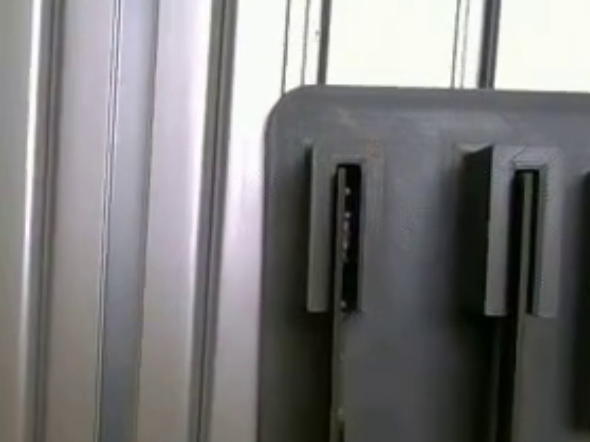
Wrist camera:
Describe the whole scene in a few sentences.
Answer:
A dark grey plastic panel with a rounded corner fills the right side of the view, with raised, slotted holders on it and thin strips seen edge-on running down from the slots. Silvery metal profiles with long vertical grooves run down the left side and continue behind the panel. Bright, pale areas show between the grooves at the top.
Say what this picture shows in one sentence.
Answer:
It shows a close-up of a dark grey plastic part with raised slotted holders, set in front of grooved, silvery metal profiles.
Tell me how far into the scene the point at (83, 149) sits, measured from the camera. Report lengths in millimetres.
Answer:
202 millimeters
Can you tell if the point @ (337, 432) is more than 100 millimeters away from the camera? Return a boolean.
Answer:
True
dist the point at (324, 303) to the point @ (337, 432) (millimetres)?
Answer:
33 millimeters
